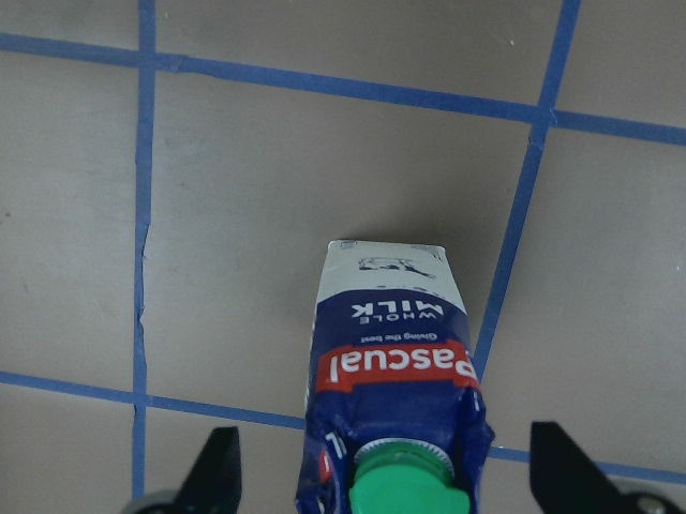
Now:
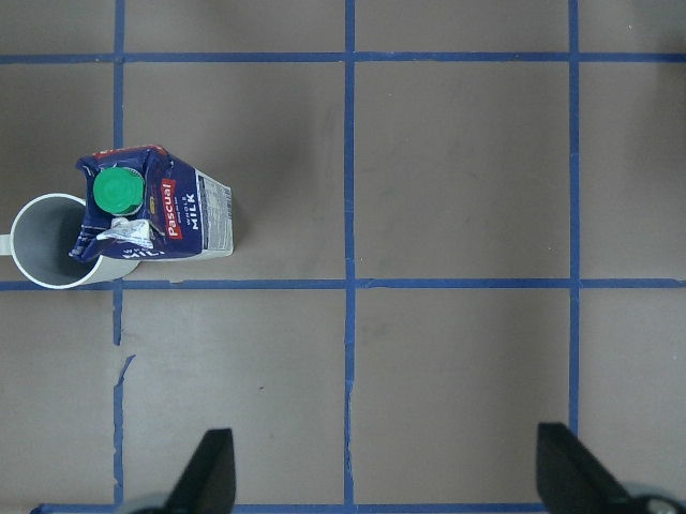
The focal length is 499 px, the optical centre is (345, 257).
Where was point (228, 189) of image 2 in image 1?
out of view
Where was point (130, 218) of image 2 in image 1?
out of view
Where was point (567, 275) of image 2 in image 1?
[533, 100]
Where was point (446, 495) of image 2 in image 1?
[279, 404]
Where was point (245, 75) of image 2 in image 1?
out of view
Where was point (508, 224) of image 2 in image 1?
out of view
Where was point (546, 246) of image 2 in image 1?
[506, 38]
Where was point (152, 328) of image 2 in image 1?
out of view
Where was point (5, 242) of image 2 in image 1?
out of view
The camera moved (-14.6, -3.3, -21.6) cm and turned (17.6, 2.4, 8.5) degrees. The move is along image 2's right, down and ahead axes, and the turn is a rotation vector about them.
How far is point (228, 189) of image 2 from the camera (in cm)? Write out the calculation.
In image 1: out of view, so can't triangulate
Estimated depth: about 51.6 cm
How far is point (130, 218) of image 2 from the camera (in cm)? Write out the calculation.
In image 1: out of view, so can't triangulate
Estimated depth: about 33.0 cm
